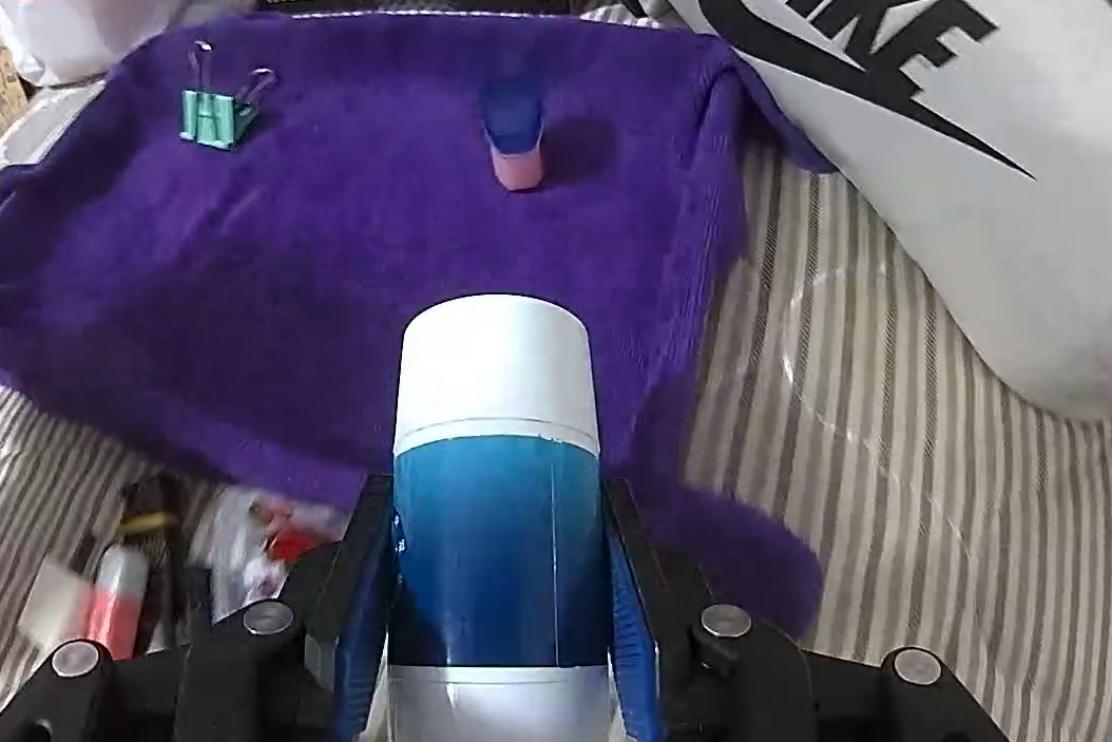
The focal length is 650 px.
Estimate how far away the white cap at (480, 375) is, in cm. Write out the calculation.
Physical span ≈ 3.2 cm
Opposite edges: (400, 375), (591, 375)
Apparent span = 591 - 400 = 191 px
Distance from the camera = focal length × physical span / apparent span = 650 × 3.2 / 191 = 10.9 cm
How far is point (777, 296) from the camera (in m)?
0.20
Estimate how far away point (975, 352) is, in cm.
18.0
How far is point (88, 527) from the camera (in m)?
0.20
